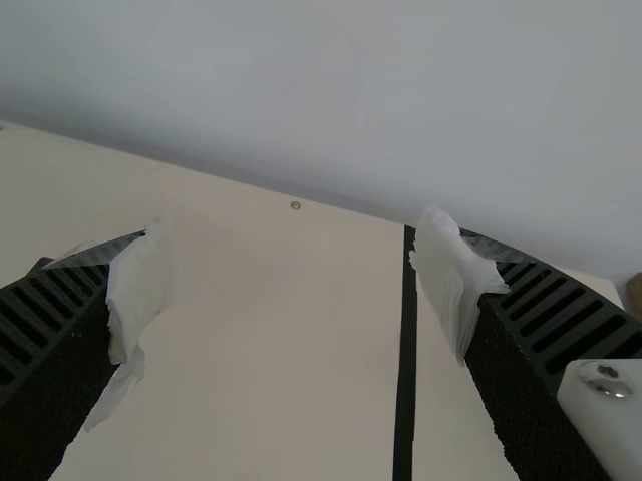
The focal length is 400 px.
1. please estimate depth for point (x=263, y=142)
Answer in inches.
22.4 inches
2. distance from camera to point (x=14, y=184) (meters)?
0.492 meters
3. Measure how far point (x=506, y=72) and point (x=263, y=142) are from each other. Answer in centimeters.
32.4 centimeters
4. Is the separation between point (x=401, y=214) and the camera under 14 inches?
no
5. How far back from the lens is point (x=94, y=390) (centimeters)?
8.1 centimeters
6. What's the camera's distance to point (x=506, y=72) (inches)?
17.6 inches
